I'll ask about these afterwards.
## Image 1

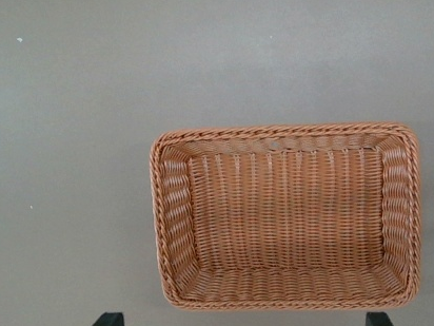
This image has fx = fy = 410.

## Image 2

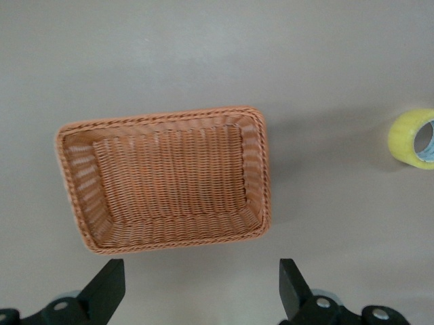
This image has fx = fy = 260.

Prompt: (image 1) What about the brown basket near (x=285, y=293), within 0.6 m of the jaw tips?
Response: yes

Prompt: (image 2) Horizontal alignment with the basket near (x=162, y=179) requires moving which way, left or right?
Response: left

